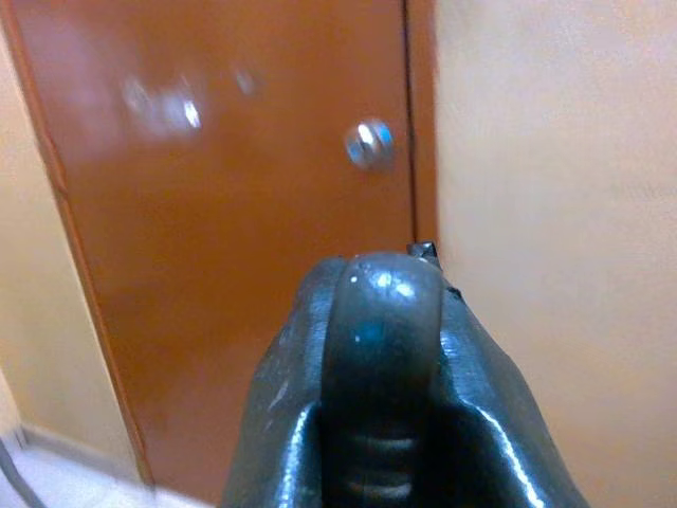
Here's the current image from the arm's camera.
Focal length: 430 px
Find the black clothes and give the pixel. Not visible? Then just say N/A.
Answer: N/A
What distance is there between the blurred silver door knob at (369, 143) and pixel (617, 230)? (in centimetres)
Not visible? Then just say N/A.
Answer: 33.0
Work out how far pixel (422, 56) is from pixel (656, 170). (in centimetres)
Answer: 30.0
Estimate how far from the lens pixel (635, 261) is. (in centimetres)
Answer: 51.8
